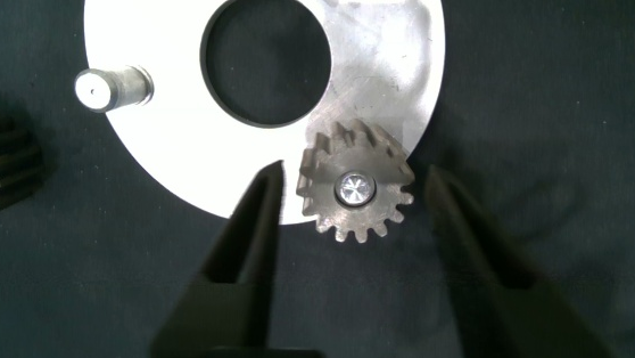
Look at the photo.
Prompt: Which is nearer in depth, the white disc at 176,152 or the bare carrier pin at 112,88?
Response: the bare carrier pin

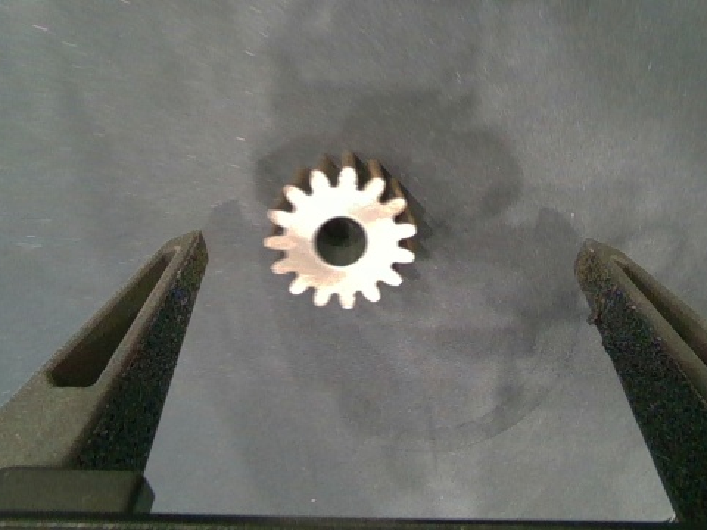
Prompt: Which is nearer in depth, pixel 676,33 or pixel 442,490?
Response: pixel 676,33

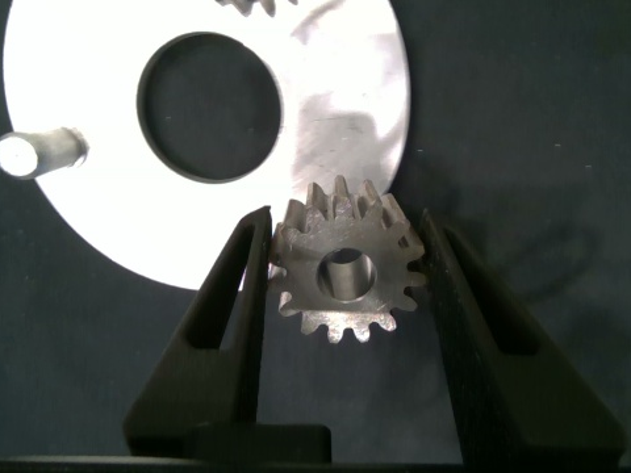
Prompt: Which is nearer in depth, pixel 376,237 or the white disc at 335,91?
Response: pixel 376,237

